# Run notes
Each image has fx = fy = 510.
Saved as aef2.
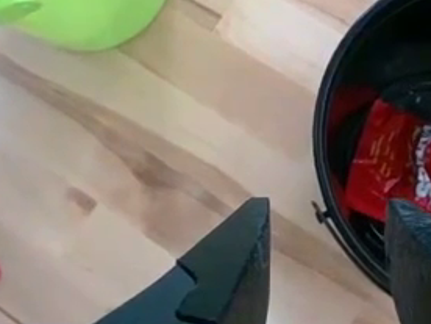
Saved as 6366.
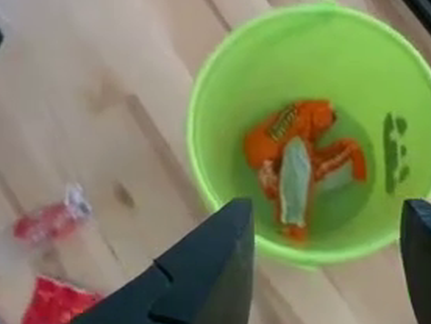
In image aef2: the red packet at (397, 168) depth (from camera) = 27.9 cm.
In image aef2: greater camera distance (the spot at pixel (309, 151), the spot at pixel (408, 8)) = The spot at pixel (309, 151).
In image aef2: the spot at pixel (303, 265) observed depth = 30.5 cm.
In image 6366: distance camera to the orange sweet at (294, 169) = 35.1 cm.
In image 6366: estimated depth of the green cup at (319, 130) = 37.6 cm.
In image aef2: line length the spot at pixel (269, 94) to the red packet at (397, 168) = 9.5 cm.
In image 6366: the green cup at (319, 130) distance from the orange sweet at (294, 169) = 4.4 cm.
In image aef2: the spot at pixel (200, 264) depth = 7.7 cm.
